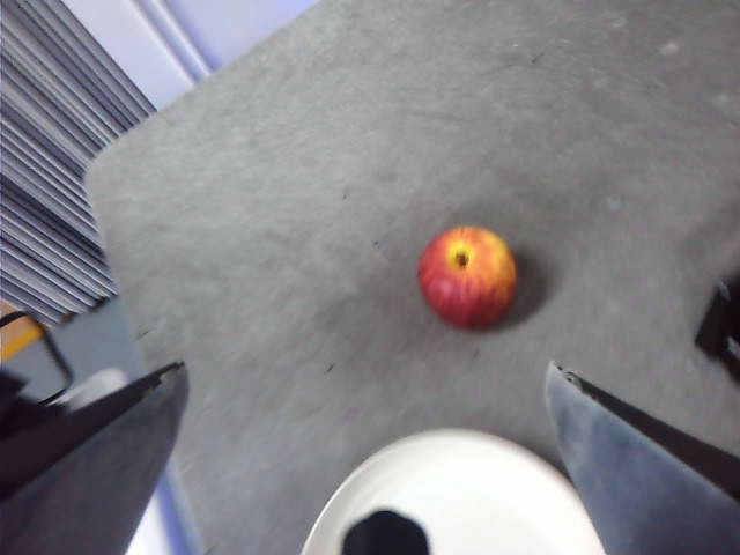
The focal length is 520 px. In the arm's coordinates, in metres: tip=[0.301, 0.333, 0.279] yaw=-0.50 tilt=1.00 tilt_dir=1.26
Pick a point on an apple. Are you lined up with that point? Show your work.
Apple: pixel (465, 276)
Where the gripper would land, going straight down: (486, 534)
Error right in the picture ≈ 0.010 m (measured parallel to the ground, though from here the point appears left of the landing spot)
Error up in the picture ≈ 0.151 m
Picture right, in the arm's axes = (cos(yaw), sin(yaw)) = (cos(-0.50), sin(-0.50)) = (0.878, -0.479)
Picture up, in the arm's axes = (-sin(yaw), cos(yaw)) = (0.479, 0.878)
Move = error right * picture right + error up * picture up = 0.010 * (0.878, -0.479) + 0.151 * (0.479, 0.878) = (0.081, 0.128) m
New position = tip + move = (0.301, 0.333) + (0.081, 0.128) = (0.382, 0.461) m
Length of the move = sqrt(0.081^2 + 0.128^2) = 0.151 m
Lined up (within 0.02 m)? 0.151 >= 0.02, so no
